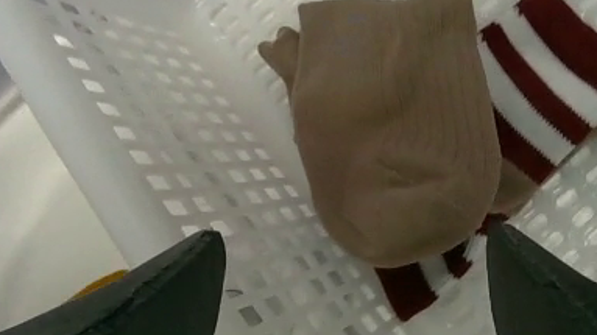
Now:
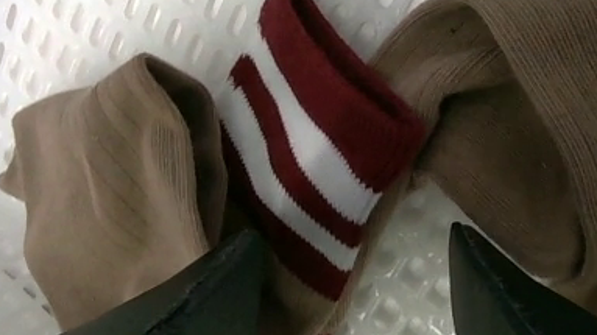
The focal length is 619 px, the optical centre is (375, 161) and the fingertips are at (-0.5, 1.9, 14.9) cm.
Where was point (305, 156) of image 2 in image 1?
[556, 84]
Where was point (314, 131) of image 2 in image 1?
[566, 72]
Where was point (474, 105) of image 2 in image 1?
out of view
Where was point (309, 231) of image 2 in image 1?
[539, 131]
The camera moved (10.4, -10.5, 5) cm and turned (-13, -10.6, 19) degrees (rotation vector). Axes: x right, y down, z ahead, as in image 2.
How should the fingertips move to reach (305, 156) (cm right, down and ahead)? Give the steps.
Match in image 1: (556, 84)
Lens distortion: small
Corrected for the turn = (556, 84) rotated by (13, 10.6, -19) degrees = (639, -160)
Parallax in x = 639 - 305 = 334 px
Pixels from centre = 639 - 375 = 264 px
Depth = (focal length * move right - pixels from centre * move ahead) / parallax = (619 * 10.4 - 264 * 5) / 334 = (6437.6 - 1320) / 334 = 5117.6 / 334 = 15.3 cm
Right of the camera = (x - centre x) * depth / focal length = (305 - 375) * 15.3 / 619 = -1.7 cm
Down from the camera = (y - centre y) * depth / focal length = (156 - 161) * 15.3 / 619 = -0.1 cm
Offset = (right, down, depth) - fingertips = (-1.7, -0.1, 15.3) - (-0.5, 1.9, 14.9) = (-1.2, -2.0, 0.4) cm
Between the fingers? no
